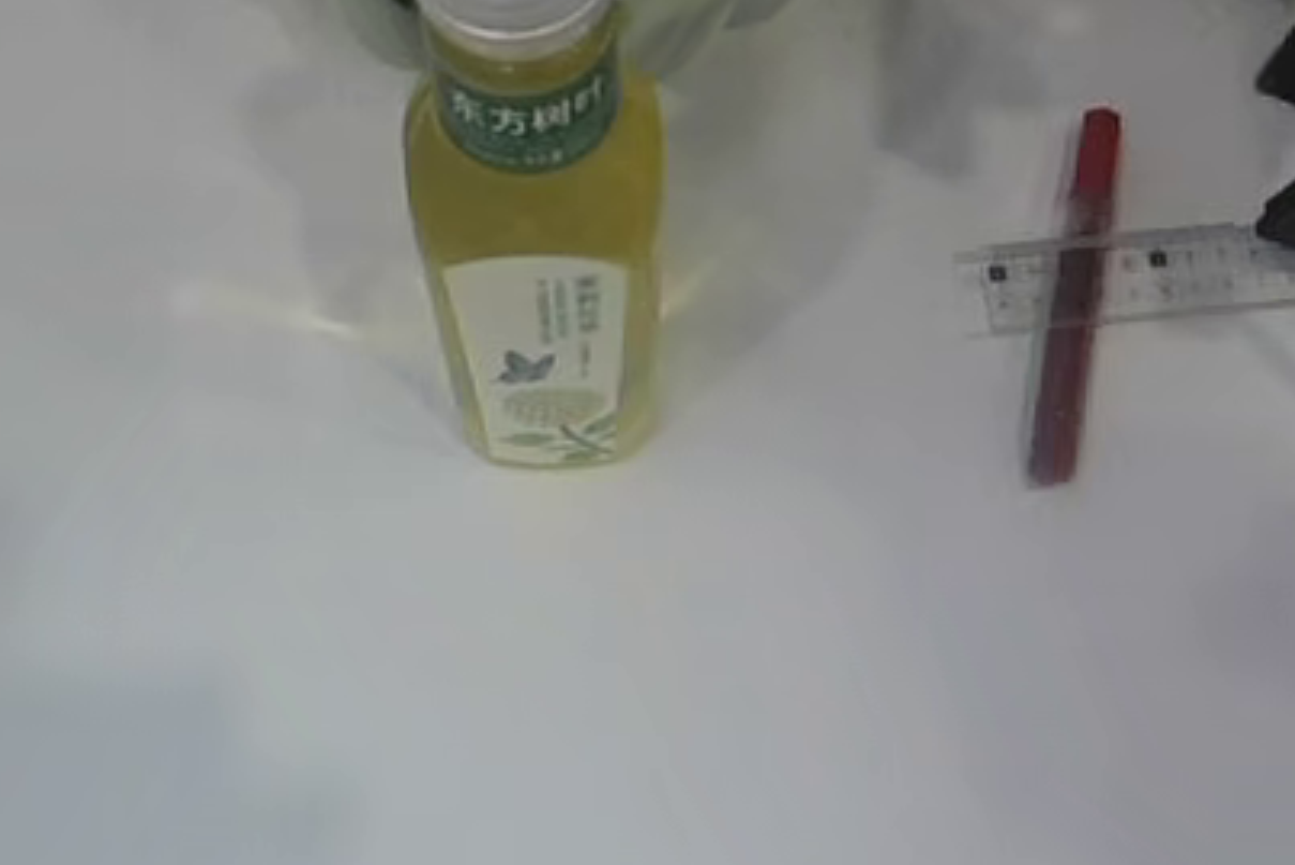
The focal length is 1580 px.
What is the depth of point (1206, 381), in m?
0.496
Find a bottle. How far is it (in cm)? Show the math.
Location: (535, 149)
Edges: (412, 205), (660, 205)
Size in the image = 660 - 412 = 248 px
Actual size ≈ 5.7 cm
Depth = focal length * actual size / size in the image = 1580 * 5.7 / 248 = 36.3 cm
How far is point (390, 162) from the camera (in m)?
0.519
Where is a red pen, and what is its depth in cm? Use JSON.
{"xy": [1090, 200], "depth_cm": 50.6}
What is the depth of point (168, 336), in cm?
50.2
